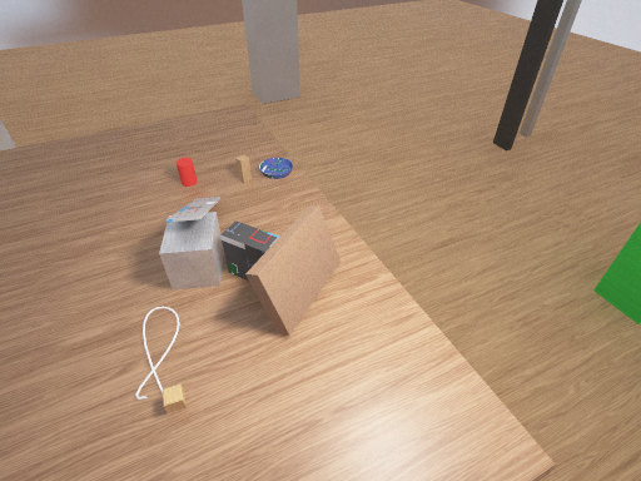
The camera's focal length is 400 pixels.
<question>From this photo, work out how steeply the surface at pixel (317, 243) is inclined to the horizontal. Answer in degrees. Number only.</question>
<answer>68</answer>
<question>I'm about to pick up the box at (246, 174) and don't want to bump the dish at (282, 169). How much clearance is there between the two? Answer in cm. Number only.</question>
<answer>2.6</answer>
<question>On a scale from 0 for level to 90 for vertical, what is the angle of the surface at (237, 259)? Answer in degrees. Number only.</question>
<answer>90</answer>
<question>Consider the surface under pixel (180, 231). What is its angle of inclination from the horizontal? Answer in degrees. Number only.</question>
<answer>0</answer>
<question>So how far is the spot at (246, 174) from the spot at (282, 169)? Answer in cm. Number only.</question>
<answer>9.2</answer>
